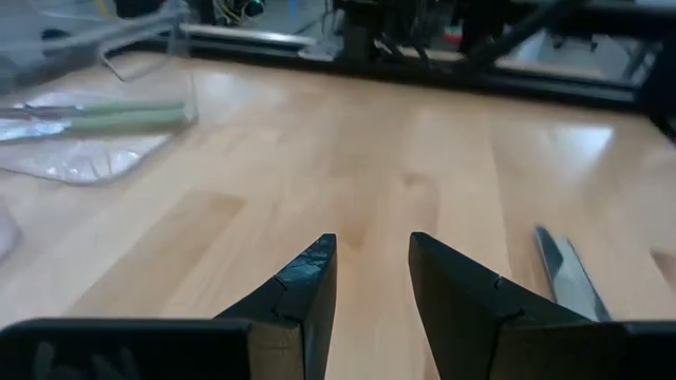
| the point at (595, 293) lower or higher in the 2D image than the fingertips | lower |
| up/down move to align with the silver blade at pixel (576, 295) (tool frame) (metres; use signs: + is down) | 0.07 |
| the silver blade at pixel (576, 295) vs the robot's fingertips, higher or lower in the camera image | lower |
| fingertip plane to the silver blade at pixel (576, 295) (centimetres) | 7 |
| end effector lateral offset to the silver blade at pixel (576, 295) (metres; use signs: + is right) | 0.13 |
